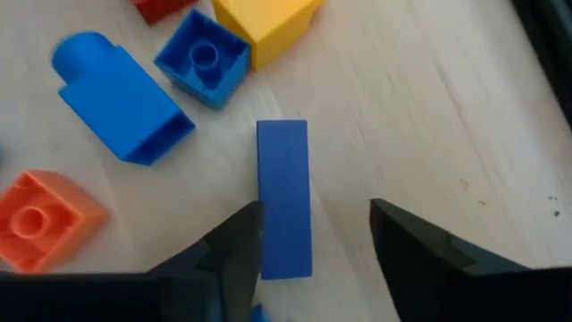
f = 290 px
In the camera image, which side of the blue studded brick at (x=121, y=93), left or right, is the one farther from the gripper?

left

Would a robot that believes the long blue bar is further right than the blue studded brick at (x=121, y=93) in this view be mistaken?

no

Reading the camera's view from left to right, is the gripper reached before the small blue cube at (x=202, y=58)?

no

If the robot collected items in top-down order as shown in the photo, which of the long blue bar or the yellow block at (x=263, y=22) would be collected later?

the long blue bar

